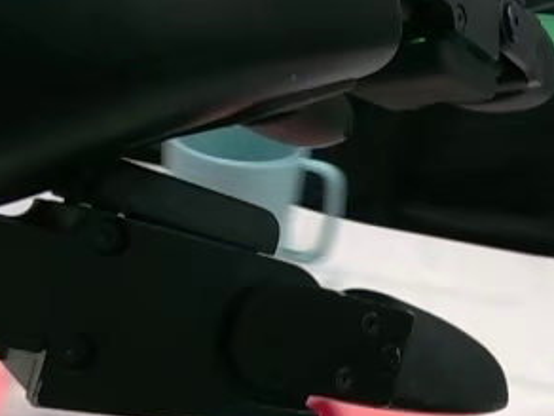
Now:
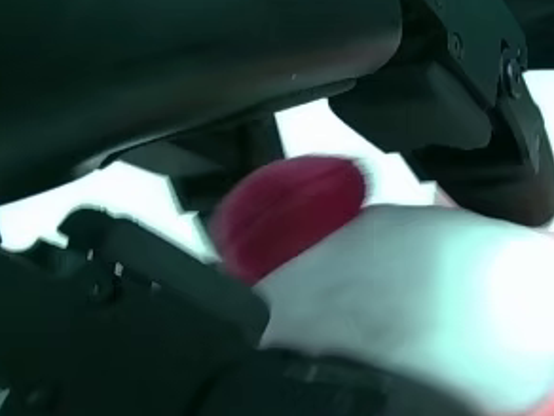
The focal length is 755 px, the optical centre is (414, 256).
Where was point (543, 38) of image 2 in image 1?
out of view
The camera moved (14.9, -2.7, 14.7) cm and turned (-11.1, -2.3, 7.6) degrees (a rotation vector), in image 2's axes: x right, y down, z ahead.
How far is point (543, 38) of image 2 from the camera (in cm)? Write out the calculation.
Match in image 1: out of view, so can't triangulate
Estimated depth ≈ 80.0 cm
